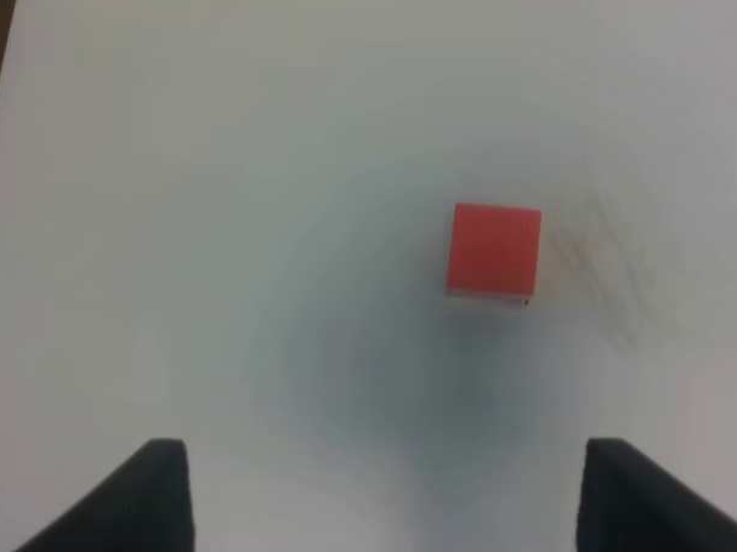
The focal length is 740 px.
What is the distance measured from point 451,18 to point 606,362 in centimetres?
20.7

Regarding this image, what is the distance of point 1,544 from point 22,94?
261 millimetres

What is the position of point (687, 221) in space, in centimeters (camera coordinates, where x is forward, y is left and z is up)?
(38.9, -16.6, 2.8)

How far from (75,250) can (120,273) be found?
3.1 cm

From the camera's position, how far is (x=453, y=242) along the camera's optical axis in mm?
359

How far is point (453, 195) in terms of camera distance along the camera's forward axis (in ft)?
1.33

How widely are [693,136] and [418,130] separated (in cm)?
14.5

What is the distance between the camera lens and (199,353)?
0.41m

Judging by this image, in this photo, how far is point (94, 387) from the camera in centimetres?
41.7

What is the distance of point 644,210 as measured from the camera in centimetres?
39.2

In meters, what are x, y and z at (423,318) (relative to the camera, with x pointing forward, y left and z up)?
(0.399, -0.030, -0.023)

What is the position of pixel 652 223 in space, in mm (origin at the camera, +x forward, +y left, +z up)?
(391, -149, 27)

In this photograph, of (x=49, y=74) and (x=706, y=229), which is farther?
(x=49, y=74)

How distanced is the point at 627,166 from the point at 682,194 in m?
0.03

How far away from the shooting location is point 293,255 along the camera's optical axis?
0.41 m

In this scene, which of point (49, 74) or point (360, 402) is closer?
point (360, 402)

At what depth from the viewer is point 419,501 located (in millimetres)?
386

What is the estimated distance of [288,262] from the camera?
0.41m

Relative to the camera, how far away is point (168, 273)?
1.384 ft

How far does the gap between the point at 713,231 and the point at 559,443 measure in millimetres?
136

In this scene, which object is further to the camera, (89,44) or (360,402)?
(89,44)
